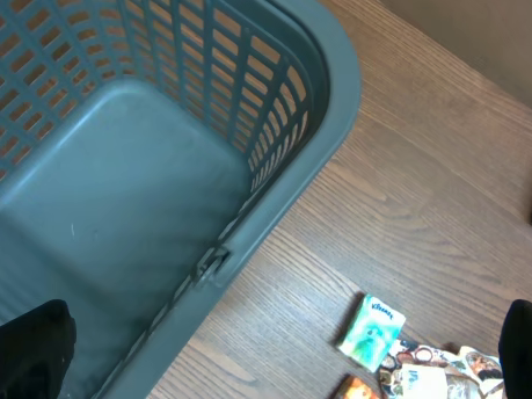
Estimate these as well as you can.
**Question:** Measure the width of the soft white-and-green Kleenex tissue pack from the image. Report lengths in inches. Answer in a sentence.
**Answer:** That'd be about 2.0 inches.

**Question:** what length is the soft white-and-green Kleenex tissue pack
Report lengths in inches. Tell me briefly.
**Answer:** Best guess, 2.9 inches.

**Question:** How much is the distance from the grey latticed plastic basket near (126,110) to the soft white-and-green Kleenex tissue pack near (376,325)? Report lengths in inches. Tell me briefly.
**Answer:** Roughly 15.7 inches in a straight line.

